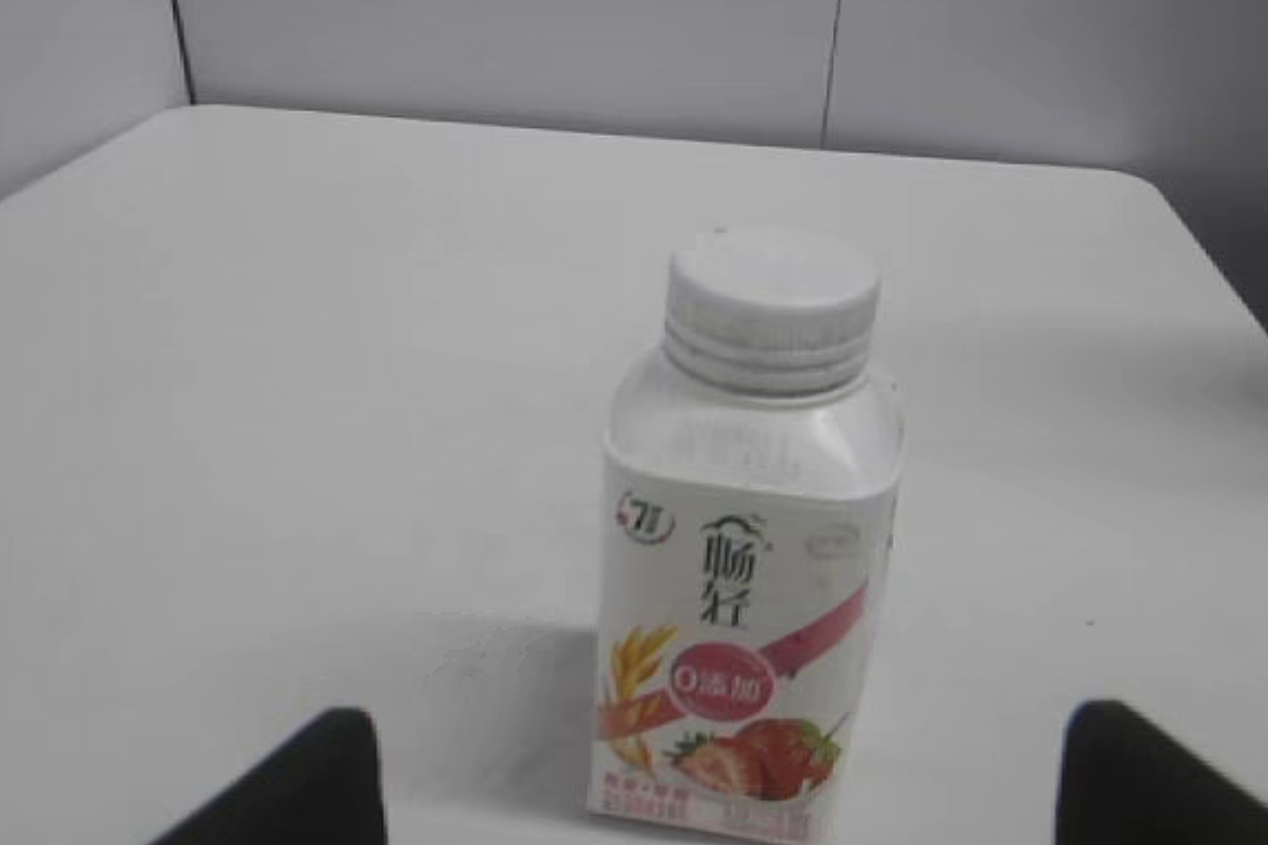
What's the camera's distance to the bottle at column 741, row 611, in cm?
20.7 cm
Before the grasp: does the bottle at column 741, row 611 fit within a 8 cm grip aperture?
yes
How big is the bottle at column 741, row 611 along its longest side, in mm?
128 mm
